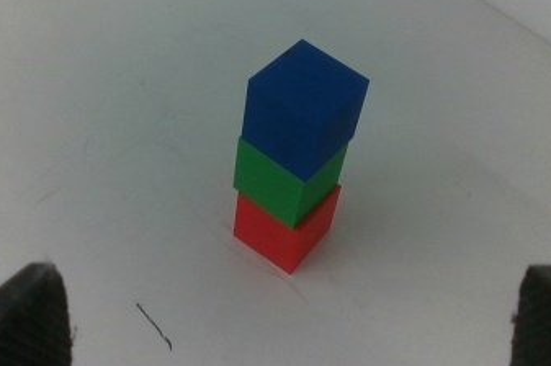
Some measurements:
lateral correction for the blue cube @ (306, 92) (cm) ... 2.2 to the right
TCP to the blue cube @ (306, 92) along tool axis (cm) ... 29.3
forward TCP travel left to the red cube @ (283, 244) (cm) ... 32.4
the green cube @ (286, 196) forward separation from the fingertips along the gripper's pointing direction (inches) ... 12.0
